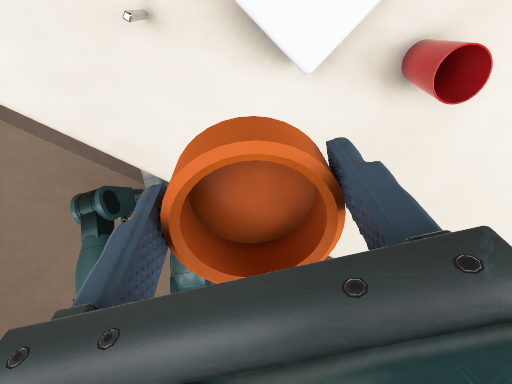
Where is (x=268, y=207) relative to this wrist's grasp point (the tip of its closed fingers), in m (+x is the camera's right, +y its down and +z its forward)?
(0.011, 0.014, 0.007)

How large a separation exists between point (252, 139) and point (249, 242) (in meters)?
0.075

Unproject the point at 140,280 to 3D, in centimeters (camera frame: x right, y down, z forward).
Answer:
(-4.1, 3.1, 10.9)

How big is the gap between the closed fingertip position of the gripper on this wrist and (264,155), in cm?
4.1

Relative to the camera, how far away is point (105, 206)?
2.810 feet

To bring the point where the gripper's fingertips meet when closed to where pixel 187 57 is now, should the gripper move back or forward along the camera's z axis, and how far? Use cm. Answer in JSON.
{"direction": "forward", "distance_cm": 27.4}

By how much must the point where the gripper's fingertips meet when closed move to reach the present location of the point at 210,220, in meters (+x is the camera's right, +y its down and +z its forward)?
(-0.020, 0.021, 0.009)

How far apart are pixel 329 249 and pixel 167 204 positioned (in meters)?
0.074

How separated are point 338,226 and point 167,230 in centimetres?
7.3

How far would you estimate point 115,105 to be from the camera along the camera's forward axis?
0.457 metres

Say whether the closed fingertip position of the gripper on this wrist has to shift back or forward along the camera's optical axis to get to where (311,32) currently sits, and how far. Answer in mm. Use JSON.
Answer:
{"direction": "forward", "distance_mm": 175}

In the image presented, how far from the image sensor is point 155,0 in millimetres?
390

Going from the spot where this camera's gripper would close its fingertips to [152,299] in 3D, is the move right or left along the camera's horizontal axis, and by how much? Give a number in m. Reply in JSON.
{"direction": "left", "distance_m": 0.019}

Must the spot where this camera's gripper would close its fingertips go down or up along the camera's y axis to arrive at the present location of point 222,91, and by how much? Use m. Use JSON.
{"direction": "up", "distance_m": 0.143}

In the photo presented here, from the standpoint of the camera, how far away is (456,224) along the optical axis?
61.0cm

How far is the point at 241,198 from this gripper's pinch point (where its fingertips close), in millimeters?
11

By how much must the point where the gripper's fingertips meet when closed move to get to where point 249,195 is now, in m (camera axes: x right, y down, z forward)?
(0.001, 0.008, 0.002)

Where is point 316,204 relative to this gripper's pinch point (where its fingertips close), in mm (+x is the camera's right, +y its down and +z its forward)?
(34, 13, -1)

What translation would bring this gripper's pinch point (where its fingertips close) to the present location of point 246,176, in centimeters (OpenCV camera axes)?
(0.0, -0.1, -0.4)

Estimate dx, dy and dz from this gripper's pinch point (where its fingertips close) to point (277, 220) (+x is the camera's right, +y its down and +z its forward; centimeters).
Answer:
(1.6, 2.2, 1.1)
